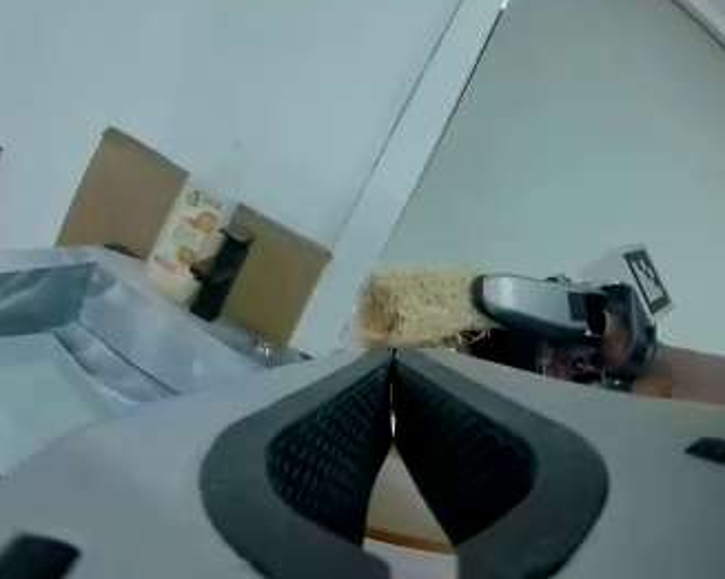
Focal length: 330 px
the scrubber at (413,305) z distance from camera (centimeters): 18.1
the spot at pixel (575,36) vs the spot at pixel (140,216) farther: spot at pixel (575,36)
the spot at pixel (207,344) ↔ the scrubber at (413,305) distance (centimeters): 47.6
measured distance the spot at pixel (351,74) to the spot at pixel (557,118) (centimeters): 70.9
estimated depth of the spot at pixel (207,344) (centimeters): 55.4
